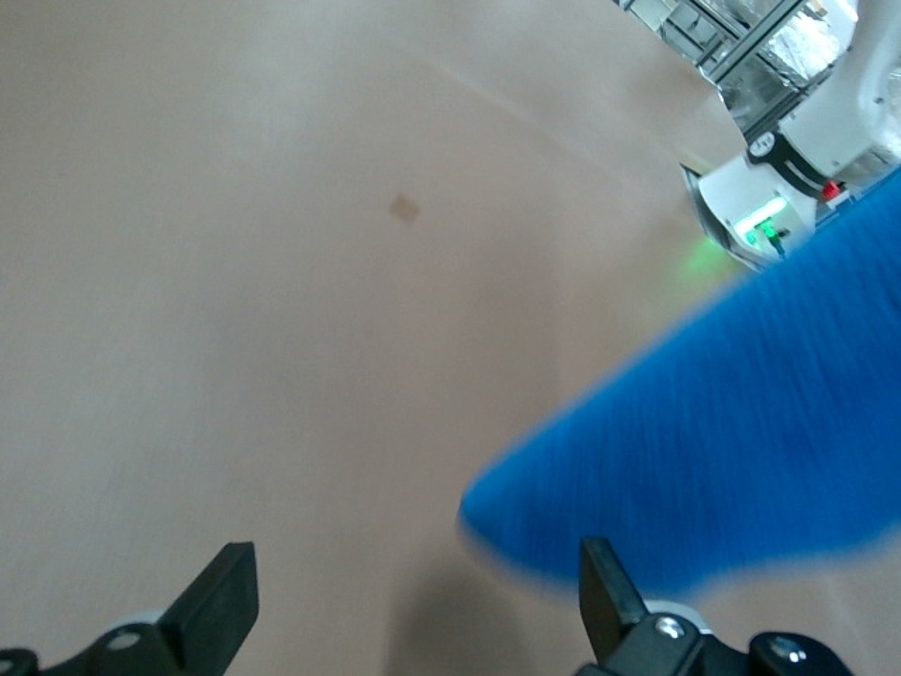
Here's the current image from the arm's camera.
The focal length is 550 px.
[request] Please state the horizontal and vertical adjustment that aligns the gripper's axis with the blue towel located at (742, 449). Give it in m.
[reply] Go 0.11 meters right and 0.02 meters up.
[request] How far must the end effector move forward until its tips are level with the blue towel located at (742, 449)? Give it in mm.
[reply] Roughly 28 millimeters.
